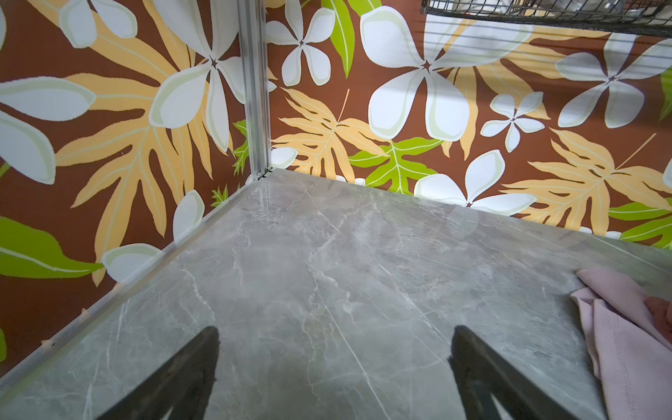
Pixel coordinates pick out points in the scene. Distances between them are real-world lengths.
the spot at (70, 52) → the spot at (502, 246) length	56.7 centimeters
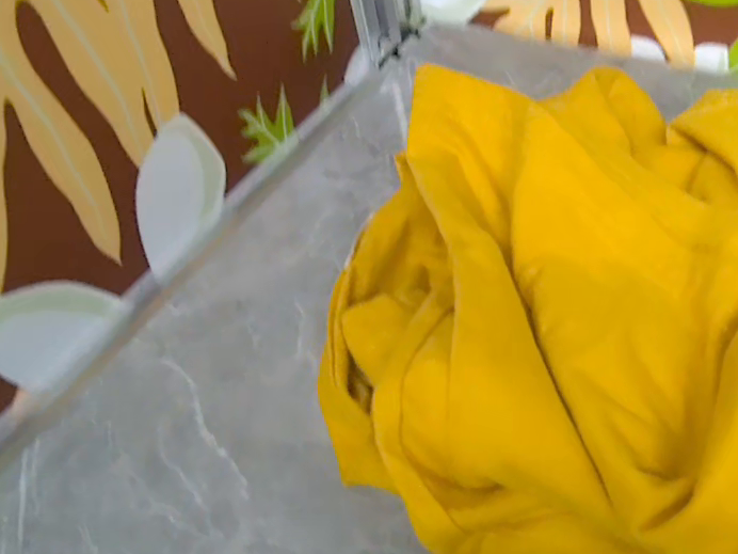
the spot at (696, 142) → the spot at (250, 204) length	23.5 centimeters
